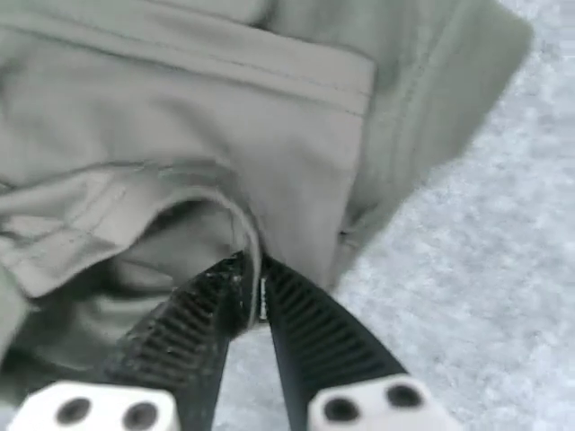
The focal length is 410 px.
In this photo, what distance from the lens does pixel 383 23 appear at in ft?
0.44

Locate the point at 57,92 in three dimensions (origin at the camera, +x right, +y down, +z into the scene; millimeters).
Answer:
(-72, -38, 131)

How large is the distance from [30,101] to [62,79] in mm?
13

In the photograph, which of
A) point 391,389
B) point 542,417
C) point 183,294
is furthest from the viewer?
point 542,417

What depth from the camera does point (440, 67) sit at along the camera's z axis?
0.14 meters

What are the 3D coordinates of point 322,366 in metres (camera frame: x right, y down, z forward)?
(0.008, 0.033, 0.087)

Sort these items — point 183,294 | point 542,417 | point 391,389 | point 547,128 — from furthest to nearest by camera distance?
point 542,417 → point 547,128 → point 183,294 → point 391,389

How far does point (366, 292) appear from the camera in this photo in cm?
17.2

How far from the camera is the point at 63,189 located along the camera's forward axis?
133 mm

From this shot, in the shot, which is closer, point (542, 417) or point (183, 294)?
point (183, 294)

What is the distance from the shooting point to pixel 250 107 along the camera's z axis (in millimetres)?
135

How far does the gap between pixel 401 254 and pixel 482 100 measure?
0.07 m

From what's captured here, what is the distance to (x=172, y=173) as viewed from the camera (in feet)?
0.45

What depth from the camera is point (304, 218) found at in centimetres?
14.6

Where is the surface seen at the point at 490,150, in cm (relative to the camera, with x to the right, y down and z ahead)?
(8.0, -2.3, 15.8)

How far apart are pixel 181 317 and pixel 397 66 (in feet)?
0.34

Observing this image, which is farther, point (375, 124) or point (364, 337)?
point (375, 124)

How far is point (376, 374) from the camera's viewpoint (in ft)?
0.27

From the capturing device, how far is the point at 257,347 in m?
0.17

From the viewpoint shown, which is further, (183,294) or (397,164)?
(397,164)

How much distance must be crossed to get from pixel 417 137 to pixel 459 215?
42 millimetres

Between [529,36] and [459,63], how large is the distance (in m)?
0.03

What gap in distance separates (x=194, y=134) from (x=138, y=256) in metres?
0.05
